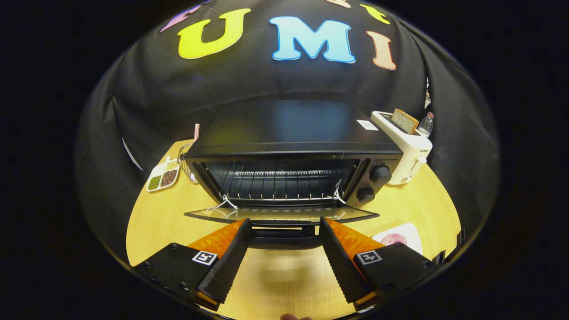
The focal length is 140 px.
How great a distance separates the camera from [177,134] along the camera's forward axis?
54.0 cm

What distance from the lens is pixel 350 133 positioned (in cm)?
20.4

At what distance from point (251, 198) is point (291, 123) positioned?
0.580ft

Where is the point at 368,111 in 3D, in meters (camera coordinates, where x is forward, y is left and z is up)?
(0.618, -0.419, 0.306)

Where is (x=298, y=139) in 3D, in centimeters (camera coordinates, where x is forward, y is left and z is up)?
(19.0, -1.4, 3.5)

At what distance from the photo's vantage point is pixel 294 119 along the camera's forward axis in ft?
0.790

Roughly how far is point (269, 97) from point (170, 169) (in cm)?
50.9

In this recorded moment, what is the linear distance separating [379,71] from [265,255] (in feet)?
2.970

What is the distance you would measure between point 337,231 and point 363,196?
15.3cm

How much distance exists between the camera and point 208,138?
202 mm

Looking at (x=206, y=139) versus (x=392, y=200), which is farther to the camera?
(x=392, y=200)

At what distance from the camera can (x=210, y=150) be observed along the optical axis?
0.177 metres

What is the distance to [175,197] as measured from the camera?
0.305m

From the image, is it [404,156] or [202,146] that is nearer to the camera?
[202,146]

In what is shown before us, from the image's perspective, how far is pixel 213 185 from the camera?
0.738ft

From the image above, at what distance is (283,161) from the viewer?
0.175 m

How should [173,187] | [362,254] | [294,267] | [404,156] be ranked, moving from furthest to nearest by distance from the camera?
1. [173,187]
2. [404,156]
3. [294,267]
4. [362,254]

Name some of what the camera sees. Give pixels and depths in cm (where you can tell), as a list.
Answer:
- toaster oven door (281, 214): 26.6 cm
- door handle (284, 232)
- wooden table (284, 275)
